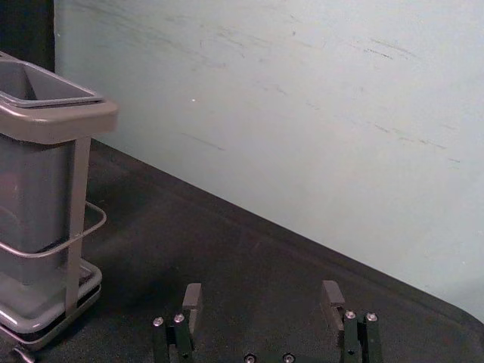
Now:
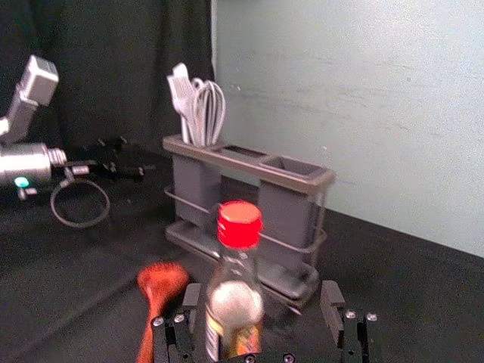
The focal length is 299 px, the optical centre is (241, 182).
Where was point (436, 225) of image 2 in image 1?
[297, 204]
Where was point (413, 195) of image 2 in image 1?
[280, 169]
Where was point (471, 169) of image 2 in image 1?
[337, 148]
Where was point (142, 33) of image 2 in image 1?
out of view
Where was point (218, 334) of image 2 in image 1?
out of view
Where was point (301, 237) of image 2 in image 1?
[36, 229]
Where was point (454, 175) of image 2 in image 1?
[321, 152]
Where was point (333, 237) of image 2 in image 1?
[163, 217]
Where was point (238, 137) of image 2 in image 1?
[87, 68]
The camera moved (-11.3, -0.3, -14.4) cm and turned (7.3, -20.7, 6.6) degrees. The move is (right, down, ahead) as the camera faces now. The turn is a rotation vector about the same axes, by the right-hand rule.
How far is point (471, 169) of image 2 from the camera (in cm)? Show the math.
Same point in image 1: (337, 148)
Lens distortion: small
With the camera's turn undone = (337, 148) rotated by (-7.3, 20.7, -6.6) degrees = (473, 163)
Parallax in y = 163 − 169 = -6 px, too small to triangulate
Depth ≈ 68.4 cm
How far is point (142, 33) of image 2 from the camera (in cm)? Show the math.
Same point in image 1: out of view, so can't triangulate
Depth ≈ 86.6 cm
